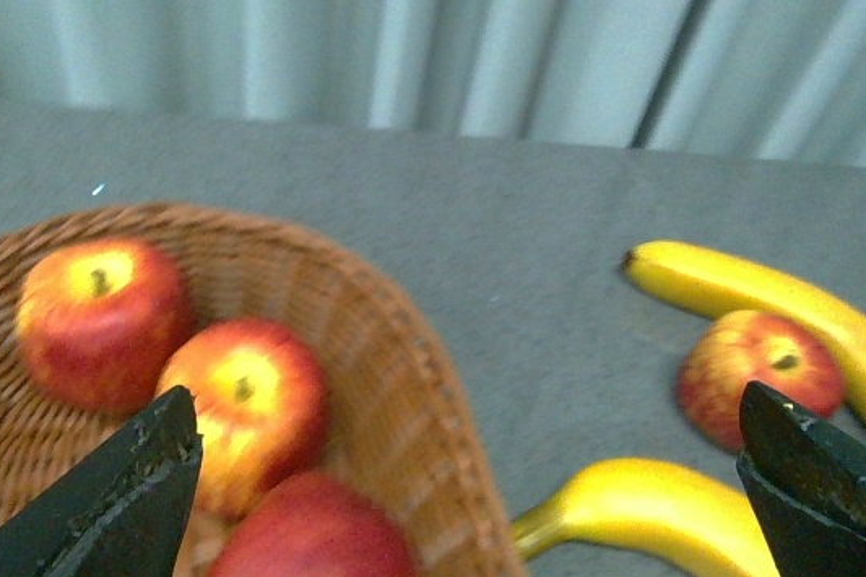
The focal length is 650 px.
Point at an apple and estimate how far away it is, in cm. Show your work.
Pixel: (103, 312)
Edge pixels: (104, 239), (104, 412)
Span in the image = 412 - 239 = 173 px
Real span ~ 7.1 cm
Distance from the camera = focal length * real span / span in the image = 650 * 7.1 / 173 = 26.7 cm
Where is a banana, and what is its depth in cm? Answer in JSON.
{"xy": [660, 507], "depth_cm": 27.3}
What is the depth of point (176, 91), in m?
0.55
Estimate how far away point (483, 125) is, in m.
0.57
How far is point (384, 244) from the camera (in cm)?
43.1
